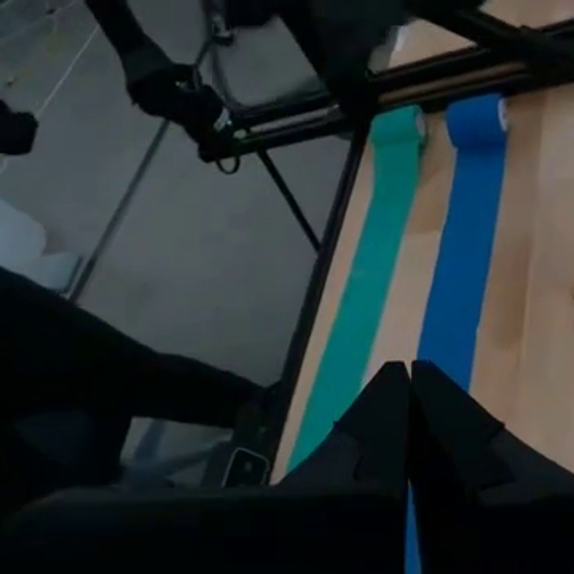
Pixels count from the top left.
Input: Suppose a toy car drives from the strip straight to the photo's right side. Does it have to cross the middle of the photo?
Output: no
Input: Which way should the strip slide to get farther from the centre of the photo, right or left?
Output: right
